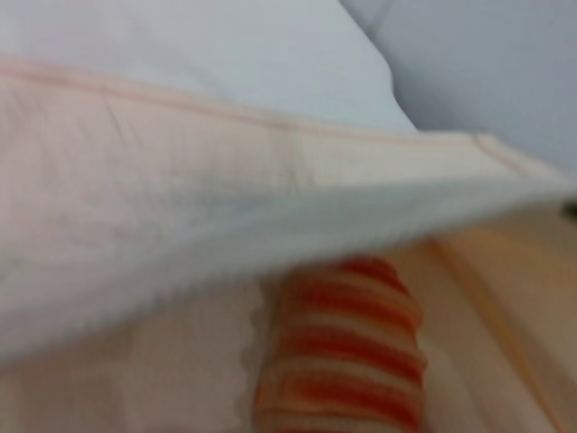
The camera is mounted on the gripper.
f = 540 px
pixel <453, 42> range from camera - 43 centimetres
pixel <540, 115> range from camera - 37 centimetres
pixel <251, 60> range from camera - 38 centimetres
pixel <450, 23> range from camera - 44 centimetres
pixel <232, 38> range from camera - 39 centimetres
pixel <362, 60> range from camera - 45 centimetres
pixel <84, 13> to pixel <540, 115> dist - 30 centimetres
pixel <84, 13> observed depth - 34 centimetres
